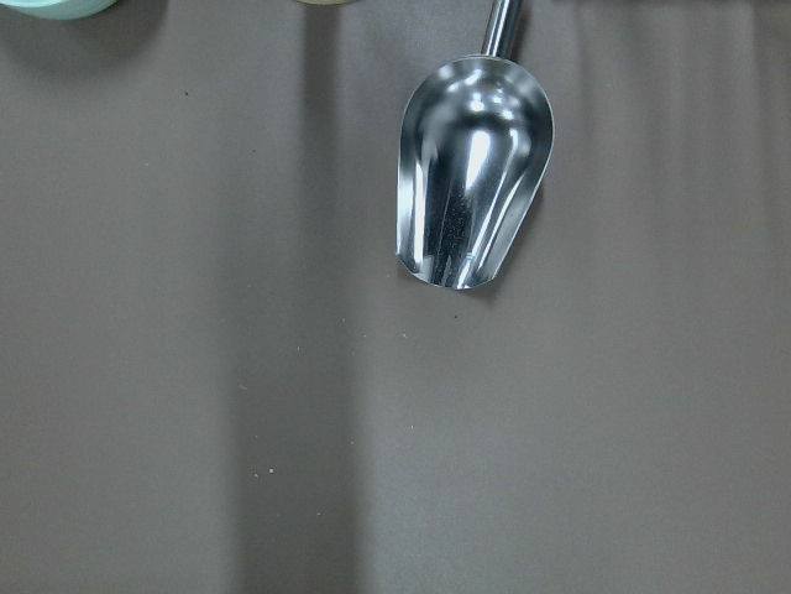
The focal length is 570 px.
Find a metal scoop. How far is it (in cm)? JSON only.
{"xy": [476, 130], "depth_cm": 37.7}
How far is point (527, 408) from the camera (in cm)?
39.3
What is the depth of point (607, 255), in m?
0.395
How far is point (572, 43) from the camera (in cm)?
40.3
